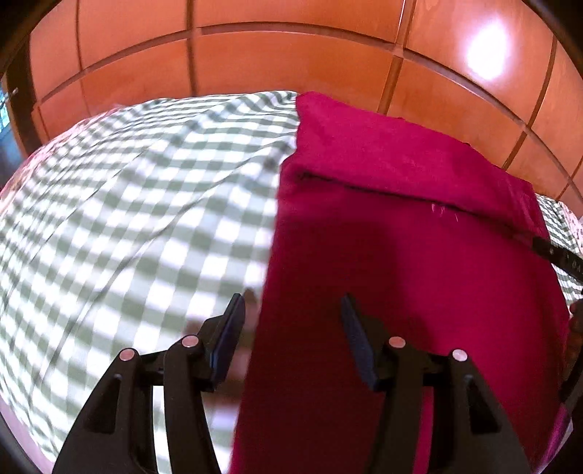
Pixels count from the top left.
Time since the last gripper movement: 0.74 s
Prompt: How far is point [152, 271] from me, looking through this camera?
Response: 4.9 in

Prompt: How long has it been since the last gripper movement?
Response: It has been 0.74 s since the last gripper movement.

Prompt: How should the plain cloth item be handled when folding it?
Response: Grip the edges and fold gently.

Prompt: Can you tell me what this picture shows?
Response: A dark red cloth garment, partly folded, lies on a green-and-white checked sheet in front of a shiny orange padded panel, with black gripper fingers in view.

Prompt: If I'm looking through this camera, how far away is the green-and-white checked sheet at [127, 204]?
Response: 6.4 in

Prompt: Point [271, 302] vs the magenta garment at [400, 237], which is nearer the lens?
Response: Point [271, 302]

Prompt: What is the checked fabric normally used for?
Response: It is normally used to cover a mattress.

